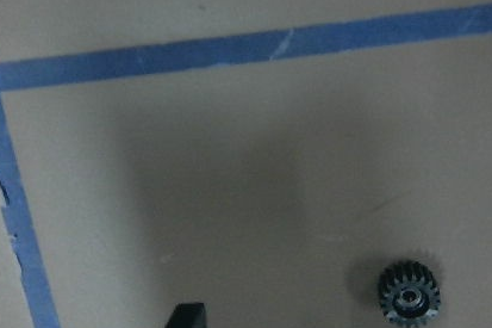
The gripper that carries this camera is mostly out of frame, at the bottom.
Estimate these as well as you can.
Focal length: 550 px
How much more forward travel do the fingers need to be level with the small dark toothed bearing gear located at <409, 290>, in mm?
38

